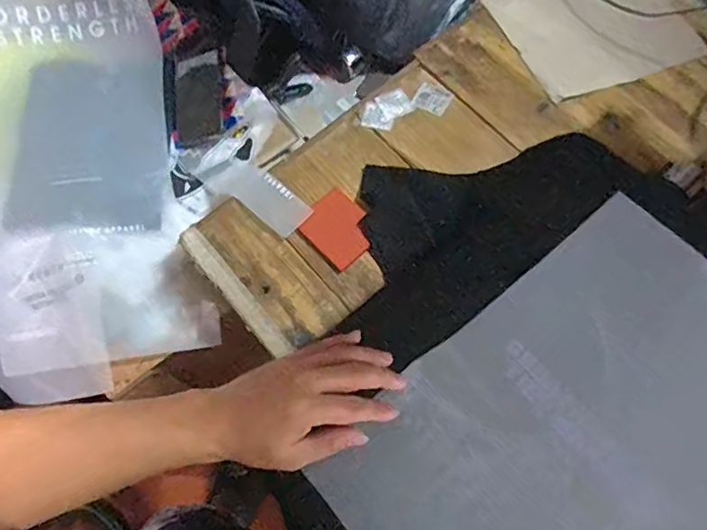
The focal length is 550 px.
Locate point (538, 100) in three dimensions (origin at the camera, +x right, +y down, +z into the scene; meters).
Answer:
(0.252, -0.224, 0.753)

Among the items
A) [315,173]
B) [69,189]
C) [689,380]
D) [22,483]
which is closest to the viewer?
[22,483]

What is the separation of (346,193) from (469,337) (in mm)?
285

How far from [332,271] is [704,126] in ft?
1.775

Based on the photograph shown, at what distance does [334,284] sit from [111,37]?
551mm

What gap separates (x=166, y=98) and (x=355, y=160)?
1.101 feet

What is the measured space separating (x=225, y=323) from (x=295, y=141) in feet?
0.924

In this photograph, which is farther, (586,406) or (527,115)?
(527,115)

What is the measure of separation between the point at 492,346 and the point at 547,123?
379 mm

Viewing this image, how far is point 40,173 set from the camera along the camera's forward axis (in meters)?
0.817

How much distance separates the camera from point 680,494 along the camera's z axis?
44.6 cm

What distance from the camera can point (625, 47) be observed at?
824mm

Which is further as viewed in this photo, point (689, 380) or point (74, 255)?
point (74, 255)

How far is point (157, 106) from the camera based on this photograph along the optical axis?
2.772ft

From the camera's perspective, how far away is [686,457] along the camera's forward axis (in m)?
0.455

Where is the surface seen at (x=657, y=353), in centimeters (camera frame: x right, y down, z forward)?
(26.3, 7.7, 48.3)

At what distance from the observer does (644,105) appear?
2.472 ft

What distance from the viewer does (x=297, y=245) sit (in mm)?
697

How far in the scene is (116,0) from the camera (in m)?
0.843

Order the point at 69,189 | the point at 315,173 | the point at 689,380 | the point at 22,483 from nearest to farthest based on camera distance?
the point at 22,483
the point at 689,380
the point at 315,173
the point at 69,189

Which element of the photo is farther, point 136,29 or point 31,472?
point 136,29

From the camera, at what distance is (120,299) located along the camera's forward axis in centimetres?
77.9

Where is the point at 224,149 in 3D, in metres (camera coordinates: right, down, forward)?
(-0.195, -0.175, 0.828)
